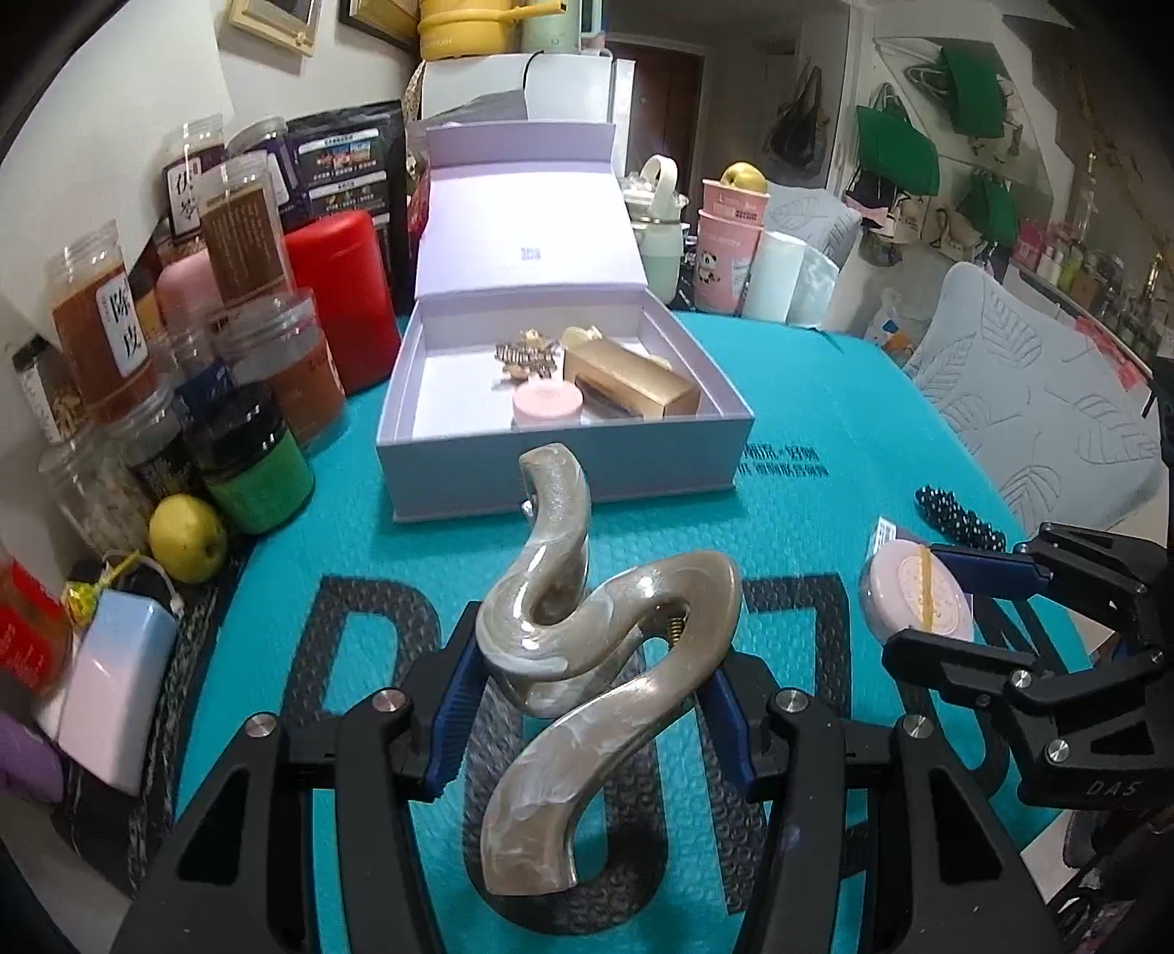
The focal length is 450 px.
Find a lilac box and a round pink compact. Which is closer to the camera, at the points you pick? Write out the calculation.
Lilac box: pixel (527, 240), depth: about 39.4 cm
Round pink compact: pixel (544, 402), depth: about 30.7 cm
Depths: 30.7 < 39.4
Closer to the camera: round pink compact
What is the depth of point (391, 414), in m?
0.254
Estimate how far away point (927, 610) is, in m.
0.116
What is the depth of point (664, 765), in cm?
16.8
